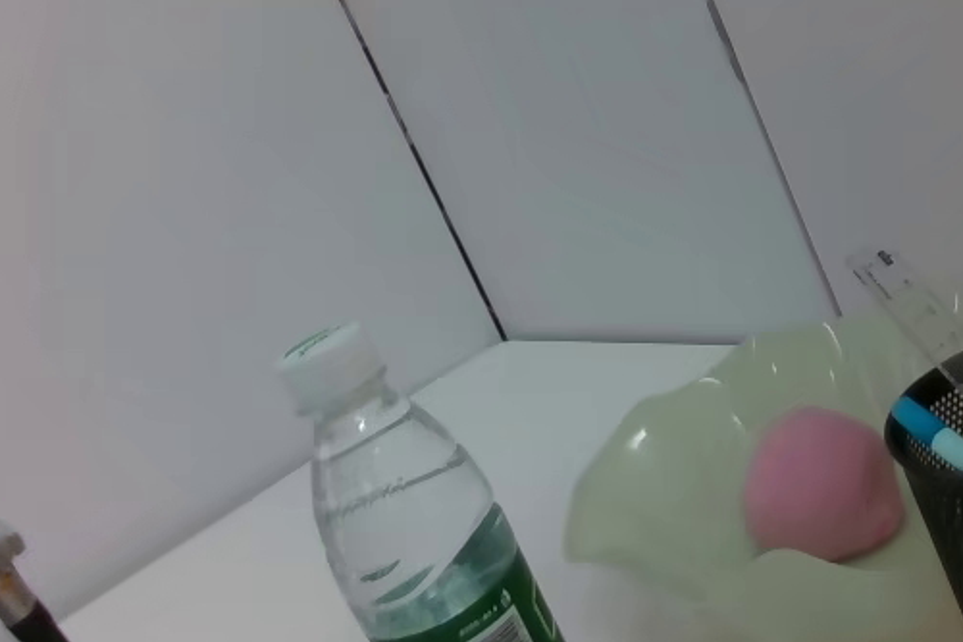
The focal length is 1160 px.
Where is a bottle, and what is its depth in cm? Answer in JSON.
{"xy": [430, 569], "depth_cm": 37.9}
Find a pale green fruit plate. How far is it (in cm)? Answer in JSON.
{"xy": [657, 513], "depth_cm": 50.5}
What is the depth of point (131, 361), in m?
0.852
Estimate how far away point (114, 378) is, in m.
0.846
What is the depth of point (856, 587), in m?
0.385
